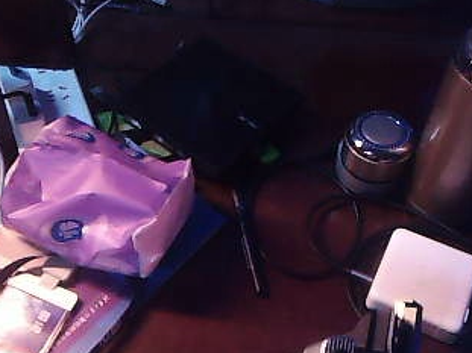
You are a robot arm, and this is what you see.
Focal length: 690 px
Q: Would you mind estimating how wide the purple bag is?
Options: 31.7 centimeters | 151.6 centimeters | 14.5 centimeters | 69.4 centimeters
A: 14.5 centimeters
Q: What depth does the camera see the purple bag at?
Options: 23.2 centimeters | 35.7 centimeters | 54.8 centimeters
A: 54.8 centimeters
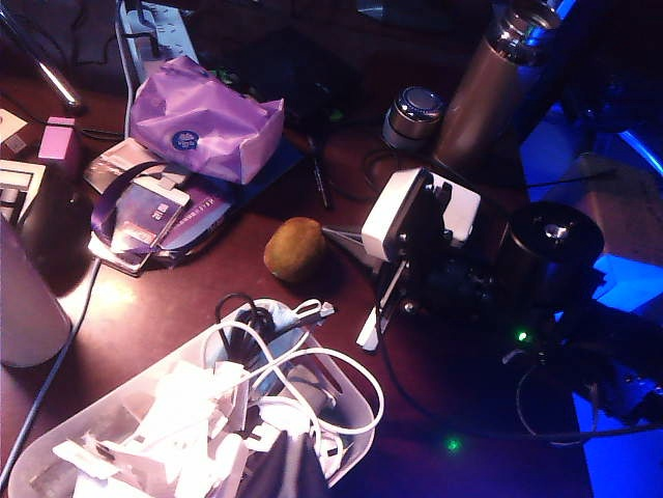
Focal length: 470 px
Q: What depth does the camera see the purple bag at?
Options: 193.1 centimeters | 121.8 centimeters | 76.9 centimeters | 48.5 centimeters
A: 48.5 centimeters
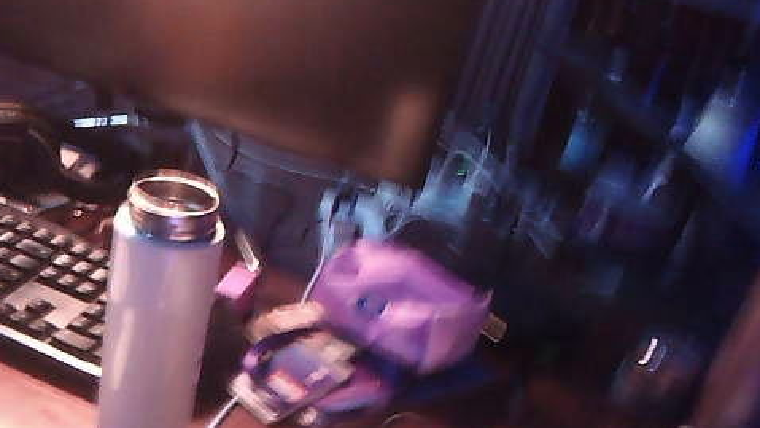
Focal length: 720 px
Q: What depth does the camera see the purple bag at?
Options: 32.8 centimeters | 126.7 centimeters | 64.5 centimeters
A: 64.5 centimeters
